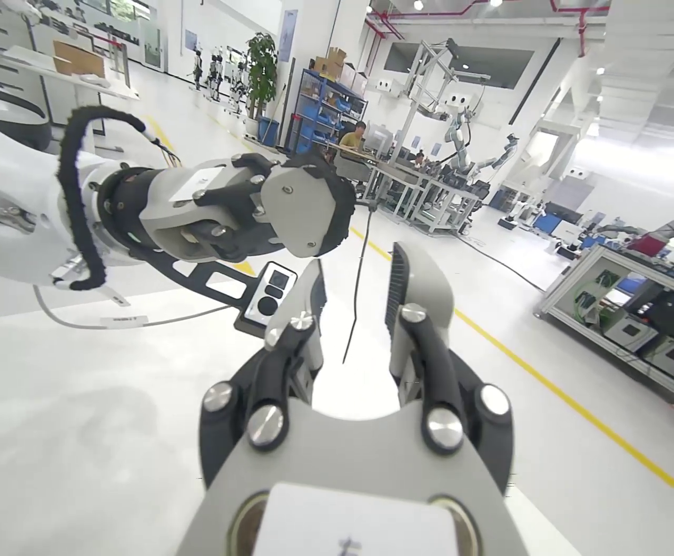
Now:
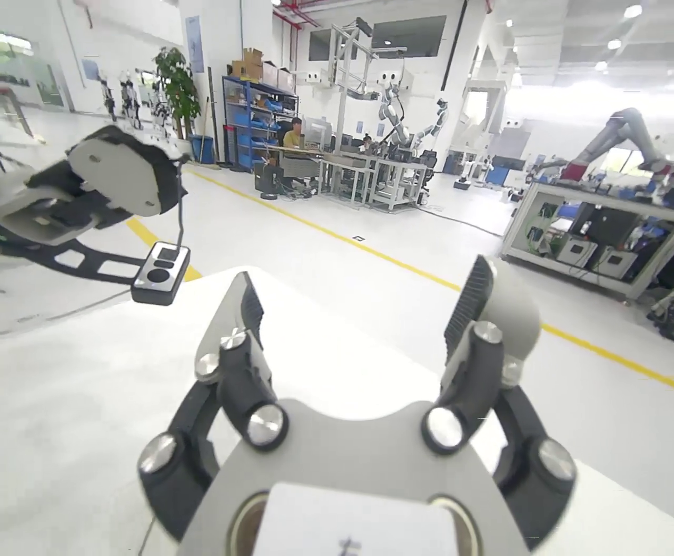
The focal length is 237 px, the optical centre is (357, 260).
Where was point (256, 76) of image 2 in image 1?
[334, 74]
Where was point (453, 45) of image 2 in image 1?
[534, 81]
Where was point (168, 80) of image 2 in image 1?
[255, 62]
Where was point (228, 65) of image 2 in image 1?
[312, 60]
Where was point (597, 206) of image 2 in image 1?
[666, 289]
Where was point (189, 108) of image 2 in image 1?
[265, 92]
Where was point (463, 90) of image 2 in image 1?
[532, 129]
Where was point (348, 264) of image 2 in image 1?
[379, 278]
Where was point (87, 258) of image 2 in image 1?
[198, 267]
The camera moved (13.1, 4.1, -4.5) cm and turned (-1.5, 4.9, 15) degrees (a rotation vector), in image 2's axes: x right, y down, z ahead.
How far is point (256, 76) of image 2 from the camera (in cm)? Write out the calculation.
Match in image 1: (334, 74)
Lens distortion: small
Without the rotation = (334, 74) rotated by (1.5, -4.9, -15) degrees = (262, 75)
Parallax in x = 262 − 256 = 6 px, too small to triangulate
Depth by eye ≈ 411.8 cm
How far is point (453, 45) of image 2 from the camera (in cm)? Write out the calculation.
Match in image 1: (534, 81)
Lens distortion: small
Without the rotation = (534, 81) rotated by (1.5, -4.9, -15) degrees = (458, 44)
Parallax in x = 458 − 453 = 5 px, too small to triangulate
Depth by eye ≈ 517.3 cm
